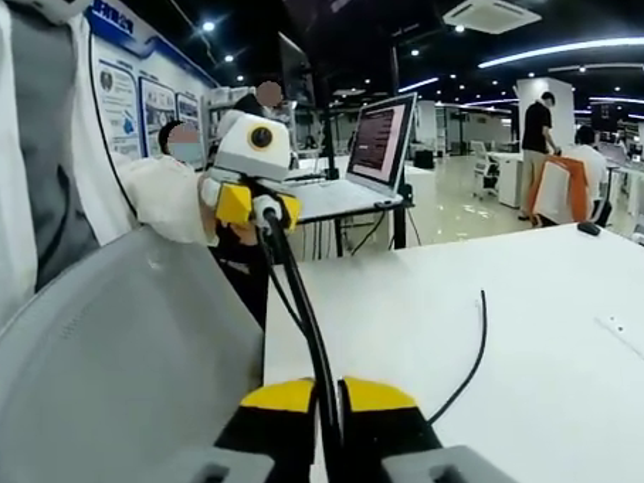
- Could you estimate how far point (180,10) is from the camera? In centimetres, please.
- 211.8 cm.
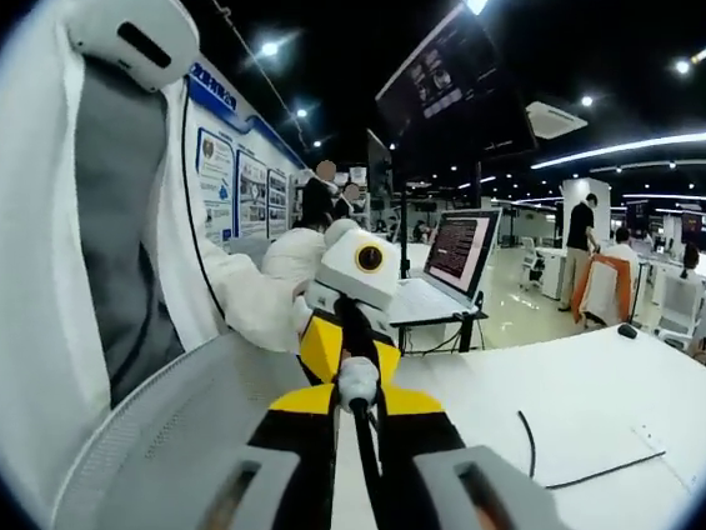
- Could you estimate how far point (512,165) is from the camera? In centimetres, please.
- 406.6 cm.
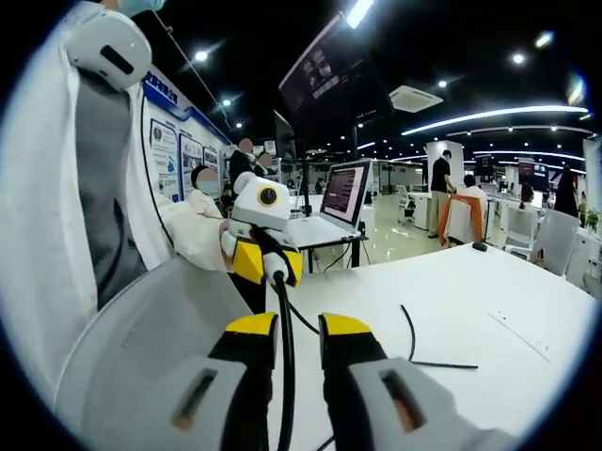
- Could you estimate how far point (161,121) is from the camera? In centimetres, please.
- 157.1 cm.
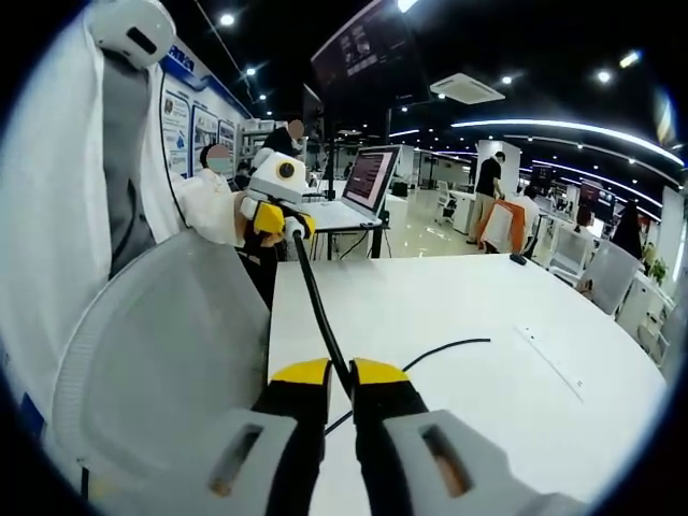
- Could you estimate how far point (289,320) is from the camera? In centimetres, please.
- 46.7 cm.
